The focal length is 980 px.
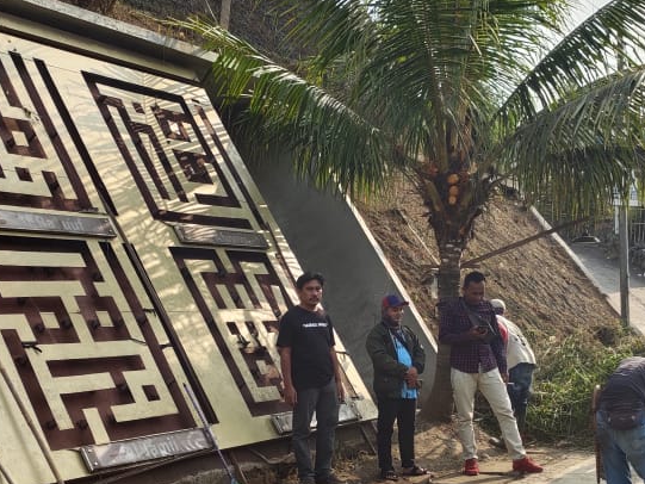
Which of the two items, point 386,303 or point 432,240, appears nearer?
point 386,303

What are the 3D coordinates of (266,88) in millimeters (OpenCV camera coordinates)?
(-485, -1323, 8621)

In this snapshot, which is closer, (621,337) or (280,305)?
(280,305)

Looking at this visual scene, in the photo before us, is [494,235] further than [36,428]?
Yes

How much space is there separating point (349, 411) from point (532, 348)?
4.34m

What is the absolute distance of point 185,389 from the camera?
6.91m

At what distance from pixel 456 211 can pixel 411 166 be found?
60 centimetres

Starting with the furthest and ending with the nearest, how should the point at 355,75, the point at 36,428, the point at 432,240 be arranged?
1. the point at 432,240
2. the point at 355,75
3. the point at 36,428

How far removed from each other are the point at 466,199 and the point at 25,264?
4.39 m

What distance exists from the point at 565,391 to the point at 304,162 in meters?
3.48

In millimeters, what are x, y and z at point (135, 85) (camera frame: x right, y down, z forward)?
(-1619, -1351, 8612)

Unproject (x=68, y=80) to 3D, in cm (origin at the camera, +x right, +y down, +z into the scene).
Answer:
(-202, -128, 793)

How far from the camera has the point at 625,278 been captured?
48.4 ft

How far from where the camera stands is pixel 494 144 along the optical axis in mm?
9175

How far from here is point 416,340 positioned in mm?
9683

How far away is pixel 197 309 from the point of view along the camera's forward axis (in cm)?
760

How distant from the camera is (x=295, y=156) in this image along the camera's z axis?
9.96m

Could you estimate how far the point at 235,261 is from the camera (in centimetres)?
836

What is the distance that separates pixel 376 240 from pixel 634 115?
4069 mm

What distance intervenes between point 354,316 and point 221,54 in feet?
10.2

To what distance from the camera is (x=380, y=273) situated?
10.2 m

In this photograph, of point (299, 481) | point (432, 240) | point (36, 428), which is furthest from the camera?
point (432, 240)

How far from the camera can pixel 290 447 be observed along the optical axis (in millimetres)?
7630
